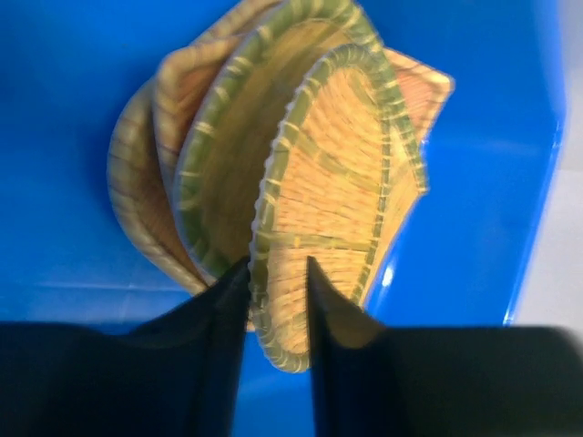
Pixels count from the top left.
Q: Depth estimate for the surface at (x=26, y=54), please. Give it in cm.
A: Around 14.7 cm.
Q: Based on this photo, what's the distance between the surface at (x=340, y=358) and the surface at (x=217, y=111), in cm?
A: Around 12.7 cm.
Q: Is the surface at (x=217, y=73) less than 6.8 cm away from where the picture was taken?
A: No.
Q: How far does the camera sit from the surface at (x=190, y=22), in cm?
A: Around 19.5 cm.
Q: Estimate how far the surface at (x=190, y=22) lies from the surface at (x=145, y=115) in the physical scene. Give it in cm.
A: Around 7.0 cm.
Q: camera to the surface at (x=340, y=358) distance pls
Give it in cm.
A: Around 4.4 cm.
